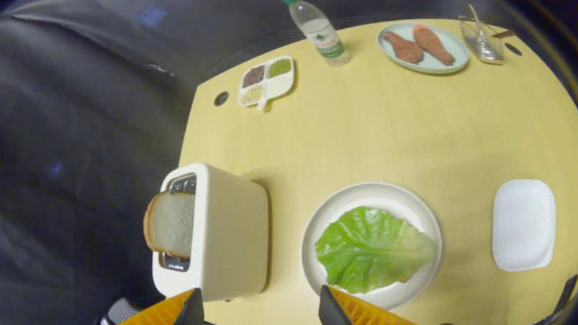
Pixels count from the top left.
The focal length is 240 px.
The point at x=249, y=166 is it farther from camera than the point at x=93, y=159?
no
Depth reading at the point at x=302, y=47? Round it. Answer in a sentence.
The point at x=302, y=47 appears at a camera distance of 24 in.
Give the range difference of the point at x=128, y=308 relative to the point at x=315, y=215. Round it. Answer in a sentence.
Depth-wise, the point at x=128, y=308 exceeds the point at x=315, y=215 by 2 in.
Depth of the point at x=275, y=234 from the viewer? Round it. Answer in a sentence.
The point at x=275, y=234 has a depth from the camera of 16 in.
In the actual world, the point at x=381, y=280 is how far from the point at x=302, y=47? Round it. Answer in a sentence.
The actual distance between the point at x=381, y=280 and the point at x=302, y=47 is close to 26 in.
